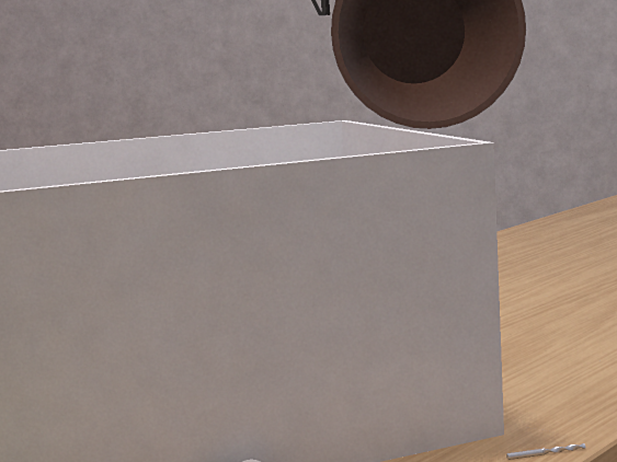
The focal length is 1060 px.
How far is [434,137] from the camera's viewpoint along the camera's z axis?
32.42 inches

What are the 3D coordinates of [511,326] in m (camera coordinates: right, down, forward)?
(0.206, 0.098, 1.065)

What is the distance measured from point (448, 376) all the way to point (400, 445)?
0.198 feet

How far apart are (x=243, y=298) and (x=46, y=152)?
1.043 feet

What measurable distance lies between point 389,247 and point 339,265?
0.127 ft

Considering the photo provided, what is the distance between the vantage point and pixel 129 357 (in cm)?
68.4

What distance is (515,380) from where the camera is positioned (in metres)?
0.903

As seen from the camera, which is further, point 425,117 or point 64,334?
point 64,334

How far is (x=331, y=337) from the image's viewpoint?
727 millimetres

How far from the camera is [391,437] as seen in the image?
754mm

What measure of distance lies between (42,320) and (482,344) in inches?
12.21

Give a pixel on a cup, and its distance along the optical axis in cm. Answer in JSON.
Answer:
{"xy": [429, 33], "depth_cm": 51.6}

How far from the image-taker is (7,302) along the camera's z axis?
65.4 cm

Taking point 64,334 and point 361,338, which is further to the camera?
point 361,338

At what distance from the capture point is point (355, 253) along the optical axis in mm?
723

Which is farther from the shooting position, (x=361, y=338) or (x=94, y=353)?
(x=361, y=338)

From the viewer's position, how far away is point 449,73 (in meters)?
0.511

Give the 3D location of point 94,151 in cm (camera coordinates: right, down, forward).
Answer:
(-18.8, -7.0, 94.8)
